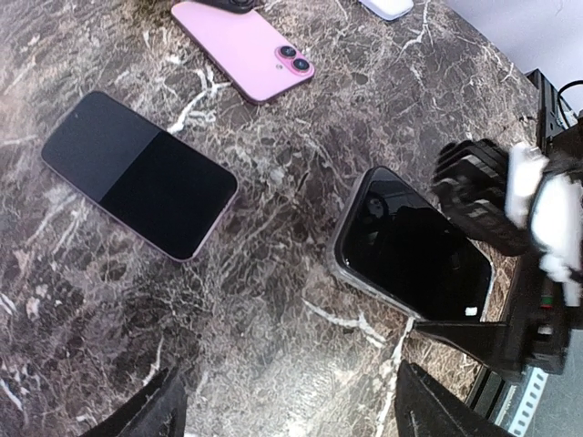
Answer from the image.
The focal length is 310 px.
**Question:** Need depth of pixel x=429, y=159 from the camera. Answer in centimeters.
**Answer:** 26.2 centimeters

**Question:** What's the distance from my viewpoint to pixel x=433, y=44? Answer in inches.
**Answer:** 12.5 inches

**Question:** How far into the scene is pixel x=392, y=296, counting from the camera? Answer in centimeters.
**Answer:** 17.7 centimeters

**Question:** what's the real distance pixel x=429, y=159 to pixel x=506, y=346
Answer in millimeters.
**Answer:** 188 millimeters

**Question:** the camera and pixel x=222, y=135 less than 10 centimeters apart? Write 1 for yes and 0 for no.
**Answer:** 0

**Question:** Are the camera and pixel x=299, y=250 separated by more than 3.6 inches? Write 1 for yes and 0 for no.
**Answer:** 1

